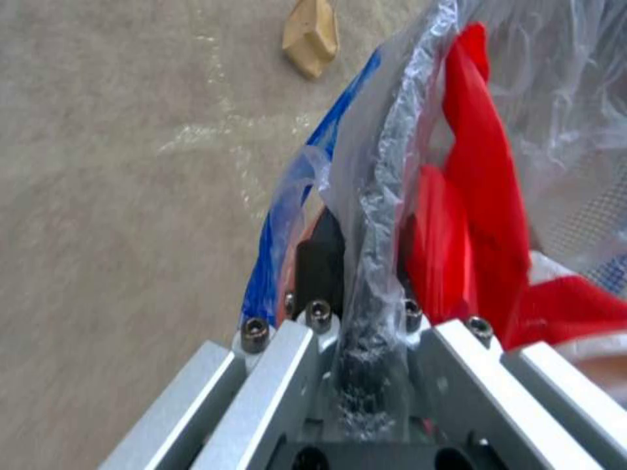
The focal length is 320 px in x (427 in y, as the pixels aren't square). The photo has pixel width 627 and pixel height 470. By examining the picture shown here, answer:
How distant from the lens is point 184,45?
628mm

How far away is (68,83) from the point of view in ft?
1.672

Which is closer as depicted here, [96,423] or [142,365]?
[96,423]

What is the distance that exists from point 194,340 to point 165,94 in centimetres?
33.9

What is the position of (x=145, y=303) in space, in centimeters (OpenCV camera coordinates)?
(-23.5, 7.2, 44.6)

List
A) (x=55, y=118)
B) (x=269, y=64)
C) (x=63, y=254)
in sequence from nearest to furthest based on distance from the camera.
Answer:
(x=63, y=254) < (x=55, y=118) < (x=269, y=64)

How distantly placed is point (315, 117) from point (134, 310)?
1.489ft

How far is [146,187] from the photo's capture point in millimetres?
503

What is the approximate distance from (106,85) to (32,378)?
1.162 feet

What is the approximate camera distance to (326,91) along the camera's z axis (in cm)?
74.4

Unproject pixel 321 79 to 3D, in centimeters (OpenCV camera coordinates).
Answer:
(1.6, -27.2, 75.0)

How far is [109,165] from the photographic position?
1.612 feet

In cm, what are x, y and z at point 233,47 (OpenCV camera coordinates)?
(-17.0, -29.7, 67.5)

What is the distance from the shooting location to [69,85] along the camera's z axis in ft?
1.671

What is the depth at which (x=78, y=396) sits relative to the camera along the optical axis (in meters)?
0.381

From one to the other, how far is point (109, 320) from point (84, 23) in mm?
410

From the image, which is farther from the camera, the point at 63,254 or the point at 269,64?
the point at 269,64

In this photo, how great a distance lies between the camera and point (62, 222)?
440mm

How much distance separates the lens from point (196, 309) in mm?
469

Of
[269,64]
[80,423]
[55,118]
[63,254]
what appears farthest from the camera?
[269,64]

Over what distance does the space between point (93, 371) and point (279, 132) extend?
0.428 metres

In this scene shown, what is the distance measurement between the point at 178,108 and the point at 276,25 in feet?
1.018
